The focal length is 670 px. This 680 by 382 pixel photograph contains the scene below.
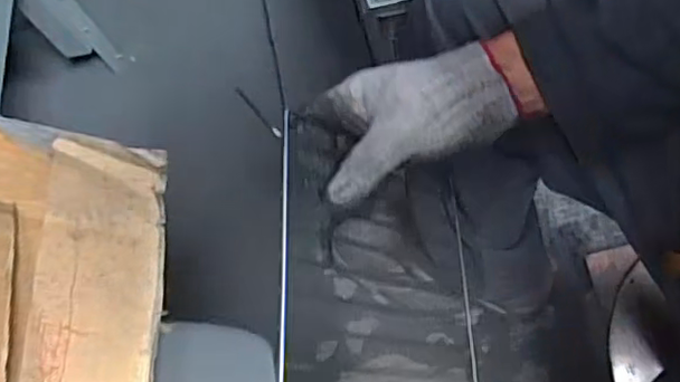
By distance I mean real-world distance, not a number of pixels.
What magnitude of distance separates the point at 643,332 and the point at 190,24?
0.872 metres

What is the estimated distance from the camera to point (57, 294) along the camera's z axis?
10.61 inches

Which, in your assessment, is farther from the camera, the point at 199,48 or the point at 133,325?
the point at 199,48

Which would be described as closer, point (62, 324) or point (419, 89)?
point (62, 324)

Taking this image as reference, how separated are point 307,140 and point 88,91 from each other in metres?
0.834

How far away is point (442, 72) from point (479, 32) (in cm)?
12.5

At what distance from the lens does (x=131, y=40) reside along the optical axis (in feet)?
3.881

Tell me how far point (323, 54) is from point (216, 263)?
1.455 ft

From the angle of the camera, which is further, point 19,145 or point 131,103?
point 131,103

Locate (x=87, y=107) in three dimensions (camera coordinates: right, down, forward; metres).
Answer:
(-0.417, -0.147, 1.207)

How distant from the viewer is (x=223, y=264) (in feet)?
4.222

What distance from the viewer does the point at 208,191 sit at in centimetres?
127.5

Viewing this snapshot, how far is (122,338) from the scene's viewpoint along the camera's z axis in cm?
28.0

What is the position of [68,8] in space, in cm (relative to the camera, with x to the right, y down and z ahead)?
(-40.2, -28.1, 106.4)

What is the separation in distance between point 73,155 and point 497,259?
58.7 centimetres

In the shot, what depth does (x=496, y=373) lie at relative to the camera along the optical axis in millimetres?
946

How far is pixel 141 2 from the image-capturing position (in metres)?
1.154

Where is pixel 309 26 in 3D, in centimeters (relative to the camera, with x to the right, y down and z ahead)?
(-4.6, -26.6, 107.2)

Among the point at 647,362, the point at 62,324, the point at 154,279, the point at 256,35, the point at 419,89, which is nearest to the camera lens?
the point at 62,324

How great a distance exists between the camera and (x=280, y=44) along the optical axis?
107.3 centimetres

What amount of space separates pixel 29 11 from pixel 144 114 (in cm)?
25.7

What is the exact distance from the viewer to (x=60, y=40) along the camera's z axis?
1.085 meters

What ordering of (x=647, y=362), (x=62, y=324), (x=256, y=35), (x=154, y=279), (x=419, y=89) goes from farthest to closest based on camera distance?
(x=256, y=35) → (x=647, y=362) → (x=419, y=89) → (x=154, y=279) → (x=62, y=324)
